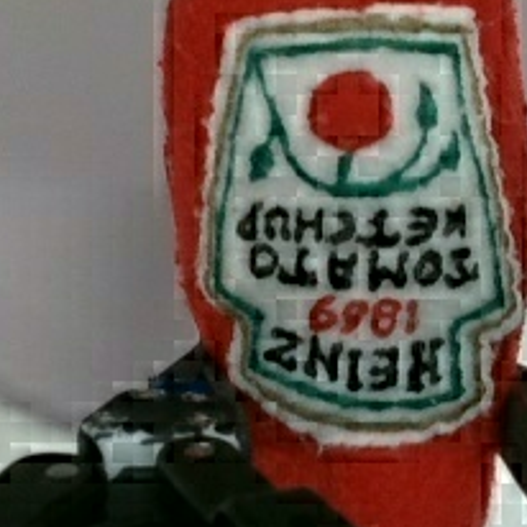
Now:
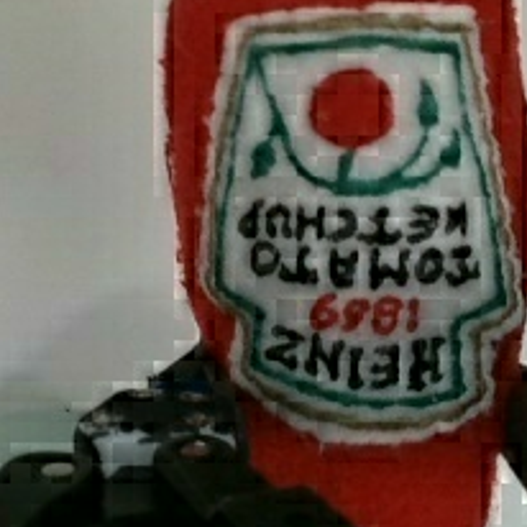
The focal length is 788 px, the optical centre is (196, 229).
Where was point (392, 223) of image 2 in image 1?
moved
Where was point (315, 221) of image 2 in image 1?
moved
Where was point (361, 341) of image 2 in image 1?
moved
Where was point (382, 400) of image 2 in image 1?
moved
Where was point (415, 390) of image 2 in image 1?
moved
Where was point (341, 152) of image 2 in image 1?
moved
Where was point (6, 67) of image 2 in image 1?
out of view
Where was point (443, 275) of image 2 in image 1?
moved
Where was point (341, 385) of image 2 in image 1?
moved
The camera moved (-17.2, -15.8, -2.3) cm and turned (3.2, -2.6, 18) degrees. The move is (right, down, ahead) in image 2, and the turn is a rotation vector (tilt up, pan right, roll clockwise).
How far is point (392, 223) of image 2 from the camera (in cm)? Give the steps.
Same point in image 1: it moved, so can't triangulate
Estimated depth ≈ 14.5 cm
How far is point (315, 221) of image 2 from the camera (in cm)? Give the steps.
Same point in image 1: it moved, so can't triangulate
Estimated depth ≈ 14.7 cm
